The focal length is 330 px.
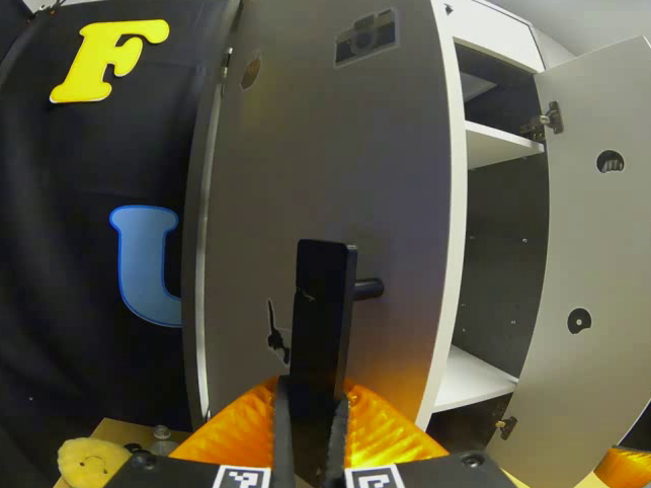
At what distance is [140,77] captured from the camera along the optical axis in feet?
0.600

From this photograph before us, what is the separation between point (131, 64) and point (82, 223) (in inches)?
5.66

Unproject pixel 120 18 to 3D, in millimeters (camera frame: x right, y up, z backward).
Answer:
(-174, 222, -171)

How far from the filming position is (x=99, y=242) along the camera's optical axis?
188mm

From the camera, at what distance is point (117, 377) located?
192mm

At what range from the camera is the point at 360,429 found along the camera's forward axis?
0.290 feet

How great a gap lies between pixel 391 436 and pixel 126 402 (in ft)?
0.729

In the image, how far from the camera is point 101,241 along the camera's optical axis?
188 mm

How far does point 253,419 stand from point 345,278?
0.209 feet

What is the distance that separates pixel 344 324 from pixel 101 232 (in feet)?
0.611

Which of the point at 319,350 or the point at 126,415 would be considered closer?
the point at 319,350

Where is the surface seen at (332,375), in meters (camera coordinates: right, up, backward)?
(0.003, -0.051, -0.104)

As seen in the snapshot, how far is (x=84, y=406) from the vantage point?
7.21 inches

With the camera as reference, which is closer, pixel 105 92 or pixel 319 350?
pixel 319 350

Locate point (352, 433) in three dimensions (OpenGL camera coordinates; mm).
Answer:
(10, -68, -86)

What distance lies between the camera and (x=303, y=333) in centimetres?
11.2

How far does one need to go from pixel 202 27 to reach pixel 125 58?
6.9cm

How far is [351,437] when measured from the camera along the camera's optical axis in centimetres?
8.3

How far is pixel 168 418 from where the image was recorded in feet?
0.662

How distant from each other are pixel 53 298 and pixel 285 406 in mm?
206
